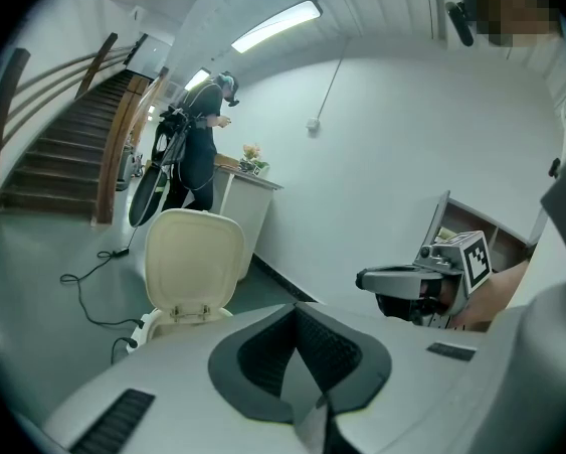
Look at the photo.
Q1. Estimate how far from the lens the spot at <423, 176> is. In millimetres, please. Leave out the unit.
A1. 643

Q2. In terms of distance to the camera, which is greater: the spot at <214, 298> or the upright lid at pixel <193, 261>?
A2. spot at <214, 298>

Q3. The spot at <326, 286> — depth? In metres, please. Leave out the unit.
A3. 1.025

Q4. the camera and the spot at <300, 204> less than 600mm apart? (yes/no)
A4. no

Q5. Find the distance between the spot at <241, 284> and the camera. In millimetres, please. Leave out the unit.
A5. 1130

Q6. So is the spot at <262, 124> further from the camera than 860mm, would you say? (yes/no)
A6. yes

